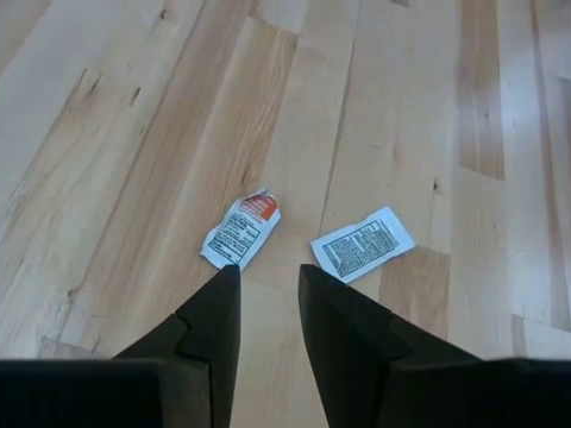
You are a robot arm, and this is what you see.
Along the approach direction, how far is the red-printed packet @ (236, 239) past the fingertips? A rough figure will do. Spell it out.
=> one hundred seven millimetres
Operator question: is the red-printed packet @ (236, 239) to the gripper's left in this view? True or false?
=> true
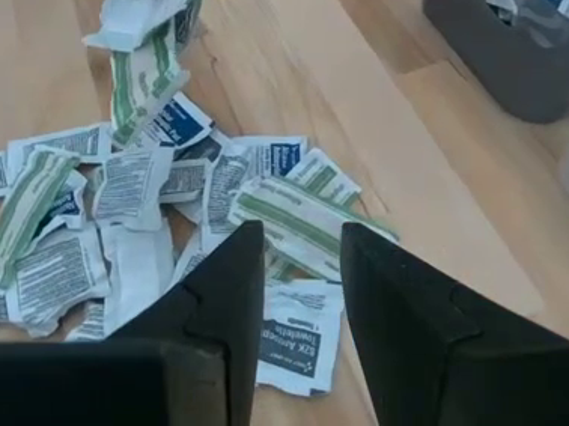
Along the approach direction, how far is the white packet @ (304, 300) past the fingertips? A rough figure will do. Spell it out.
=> ninety-five millimetres
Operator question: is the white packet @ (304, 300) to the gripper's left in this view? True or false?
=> false
